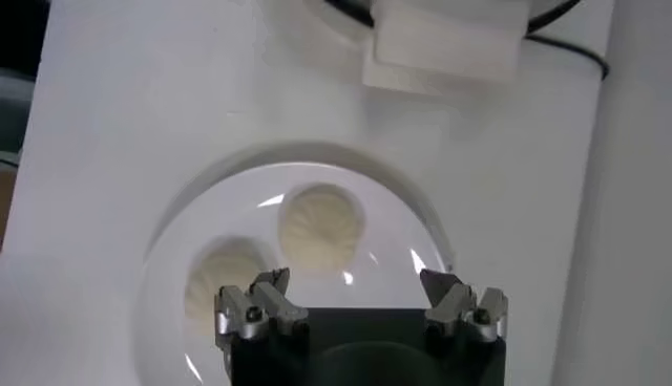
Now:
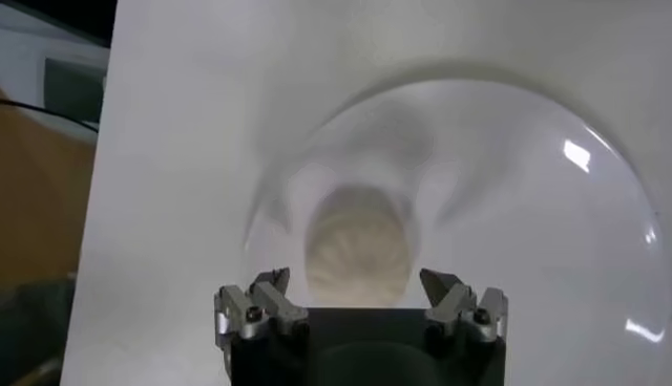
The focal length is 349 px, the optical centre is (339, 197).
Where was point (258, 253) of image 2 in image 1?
[147, 293]
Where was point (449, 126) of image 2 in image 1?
[299, 193]
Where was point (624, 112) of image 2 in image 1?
[432, 180]
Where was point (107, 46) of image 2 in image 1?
[34, 82]
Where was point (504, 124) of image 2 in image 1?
[339, 191]
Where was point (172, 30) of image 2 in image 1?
[80, 115]
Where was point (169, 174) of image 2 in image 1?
[75, 230]
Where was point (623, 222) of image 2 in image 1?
[426, 262]
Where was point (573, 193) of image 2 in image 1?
[393, 241]
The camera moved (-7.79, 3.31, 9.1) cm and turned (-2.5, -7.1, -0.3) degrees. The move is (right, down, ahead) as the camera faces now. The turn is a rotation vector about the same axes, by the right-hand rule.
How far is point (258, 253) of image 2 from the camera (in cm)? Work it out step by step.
Match in image 1: (147, 293)
Lens distortion: small
Without the rotation = (147, 293) rotated by (2.5, 7.1, 0.3) degrees = (201, 271)
Shift in x = 201 − 258 = -57 px
Pixels from centre = 201 − 339 = -138 px
Depth = (focal length × move right − pixels from centre × move ahead) / shift = (349 × (-7.79) − (-138) × 9.1) / (-57) = (-2718.71 − (-1255.8)) / (-57) = -1462.91 / (-57) = 25.7 cm
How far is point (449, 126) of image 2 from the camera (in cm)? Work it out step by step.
Match in image 1: (299, 193)
Lens distortion: small
Without the rotation = (299, 193) rotated by (2.5, 7.1, 0.3) degrees = (342, 178)
Shift in x = 342 − 449 = -107 px
Pixels from centre = 342 − 339 = 3 px
Depth = (focal length × move right − pixels from centre × move ahead) / shift = (349 × (-7.79) − 3 × 9.1) / (-107) = (-2718.71 − 27.3) / (-107) = -2746.01 / (-107) = 25.7 cm
